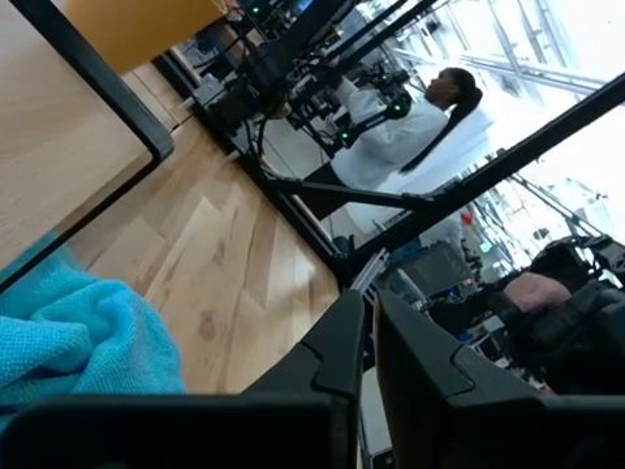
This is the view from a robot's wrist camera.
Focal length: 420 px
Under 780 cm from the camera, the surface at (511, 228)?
yes

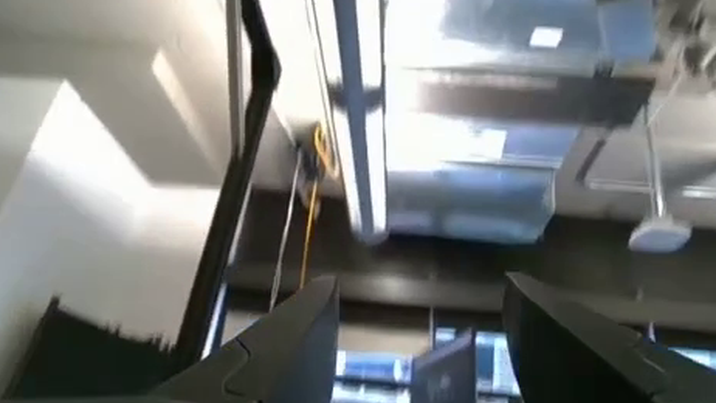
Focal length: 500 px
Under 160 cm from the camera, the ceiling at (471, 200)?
no

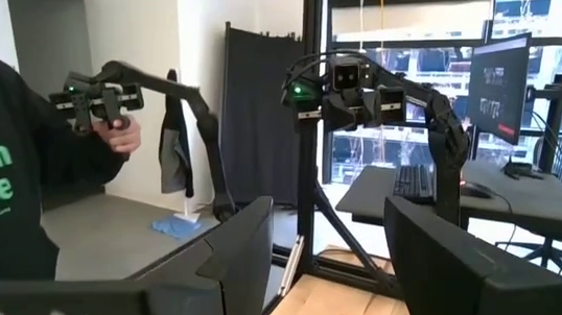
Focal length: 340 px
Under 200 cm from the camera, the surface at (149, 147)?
no

